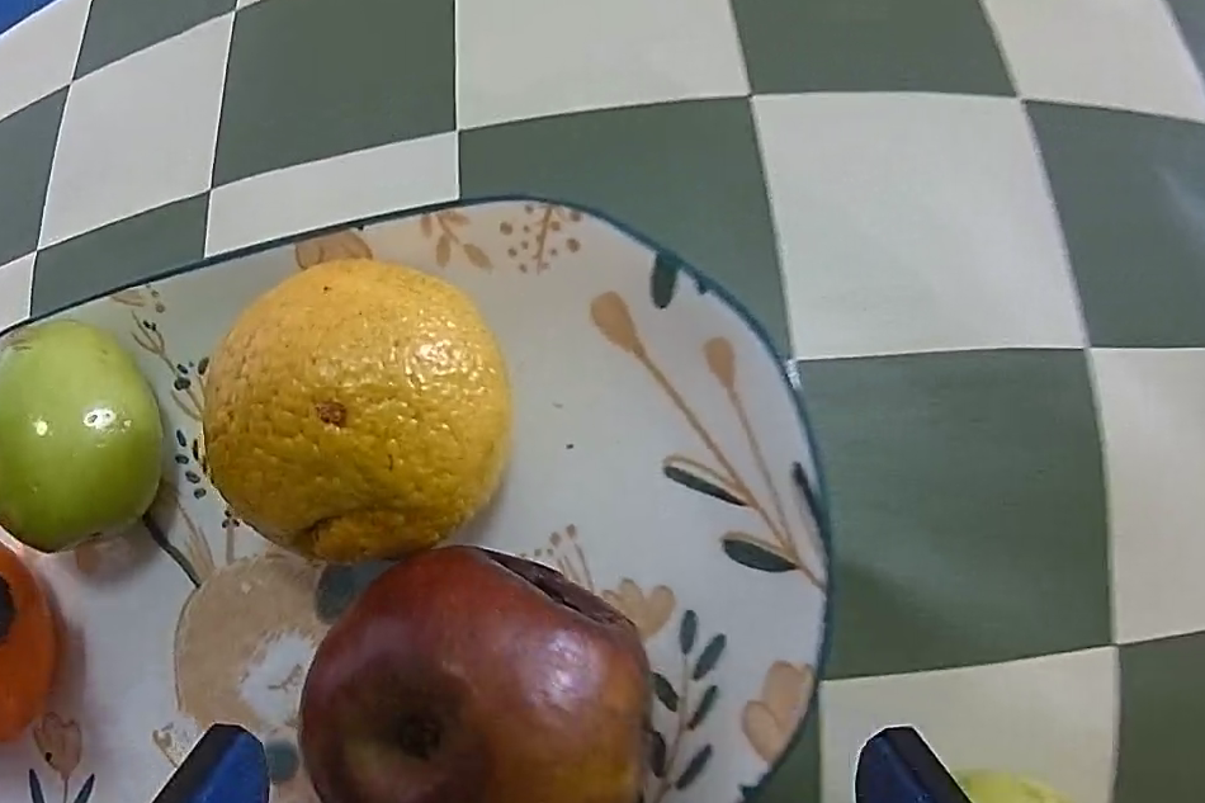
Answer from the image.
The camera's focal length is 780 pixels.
Which half of the frame is the worse place to drop a tool that must not touch the yellow citrus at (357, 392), right or left?
left
If the goal is to get the yellow citrus nearer the photo's vertical midline, should I tap its left or right side?
left
To get the green apple at (67, 426) out of the picture by the shortest sideways route, do I slide it left or right?
left
In a coordinate system for this image where y increases upward, would the green apple at (67, 426) get a higher y value than the red apple at (476, 700)?
yes
